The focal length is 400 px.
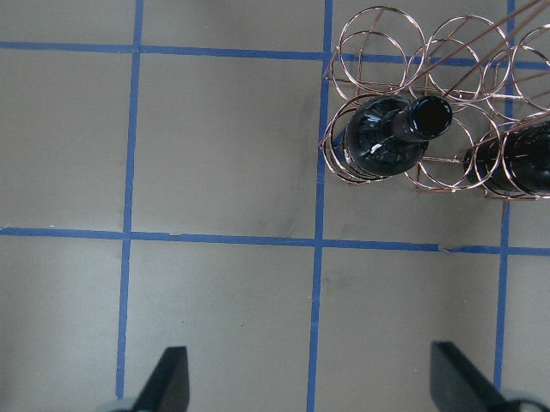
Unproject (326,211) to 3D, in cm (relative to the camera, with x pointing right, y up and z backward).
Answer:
(6.0, -1.0, -50.7)

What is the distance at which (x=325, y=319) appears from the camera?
1.662ft

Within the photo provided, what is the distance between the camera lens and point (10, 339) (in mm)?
506

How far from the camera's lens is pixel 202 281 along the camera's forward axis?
507mm

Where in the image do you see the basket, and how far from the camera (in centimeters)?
(387, 51), 50.7 centimeters

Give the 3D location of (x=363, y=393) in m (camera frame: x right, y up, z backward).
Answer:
(0.106, -0.243, -0.506)

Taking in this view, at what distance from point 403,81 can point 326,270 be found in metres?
0.256

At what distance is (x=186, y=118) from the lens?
19.95 inches

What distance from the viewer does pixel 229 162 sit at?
1.663ft

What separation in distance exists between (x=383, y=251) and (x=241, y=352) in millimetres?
223

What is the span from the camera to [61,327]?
50.6 centimetres

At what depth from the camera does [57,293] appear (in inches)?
19.94

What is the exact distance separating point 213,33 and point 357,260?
34.3 centimetres

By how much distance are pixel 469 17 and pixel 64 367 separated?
0.662 metres

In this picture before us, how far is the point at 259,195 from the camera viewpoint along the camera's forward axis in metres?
0.507
